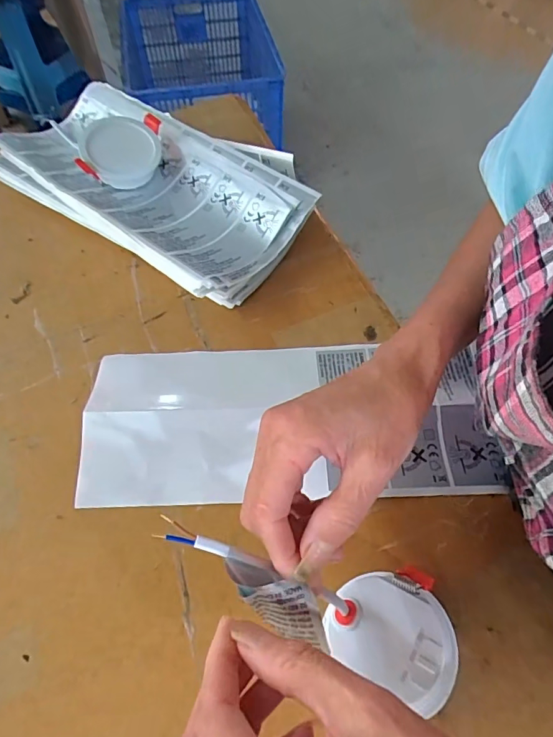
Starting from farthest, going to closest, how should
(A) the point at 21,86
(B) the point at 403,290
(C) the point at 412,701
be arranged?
(A) the point at 21,86, (B) the point at 403,290, (C) the point at 412,701

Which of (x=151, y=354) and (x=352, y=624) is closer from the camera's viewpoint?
(x=352, y=624)

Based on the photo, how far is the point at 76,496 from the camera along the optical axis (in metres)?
0.307

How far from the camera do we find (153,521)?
299 mm

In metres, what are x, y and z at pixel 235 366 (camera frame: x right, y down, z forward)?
(-0.032, -0.002, 0.360)

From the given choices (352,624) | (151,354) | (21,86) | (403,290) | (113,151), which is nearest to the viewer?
(352,624)

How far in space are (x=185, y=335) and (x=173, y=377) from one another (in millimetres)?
45

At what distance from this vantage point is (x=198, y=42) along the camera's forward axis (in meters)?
2.000

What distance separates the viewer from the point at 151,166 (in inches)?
17.32

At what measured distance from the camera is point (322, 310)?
1.295ft

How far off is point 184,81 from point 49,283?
6.733 feet

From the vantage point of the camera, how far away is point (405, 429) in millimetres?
218

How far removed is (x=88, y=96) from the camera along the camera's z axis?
50.5cm

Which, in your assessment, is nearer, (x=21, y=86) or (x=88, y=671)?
(x=88, y=671)

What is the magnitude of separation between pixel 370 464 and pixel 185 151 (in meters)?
0.380

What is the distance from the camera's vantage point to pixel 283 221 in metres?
0.403

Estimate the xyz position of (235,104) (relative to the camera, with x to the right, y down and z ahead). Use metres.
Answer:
(-0.050, -0.318, 0.554)

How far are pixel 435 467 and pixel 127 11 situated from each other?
226.1 cm

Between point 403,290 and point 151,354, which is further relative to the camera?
point 403,290

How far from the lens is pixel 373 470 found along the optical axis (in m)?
0.208

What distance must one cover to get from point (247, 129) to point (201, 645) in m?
0.535

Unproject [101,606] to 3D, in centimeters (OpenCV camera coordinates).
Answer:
(-10.5, 14.3, 27.6)

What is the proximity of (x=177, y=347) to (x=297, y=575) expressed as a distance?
0.221m
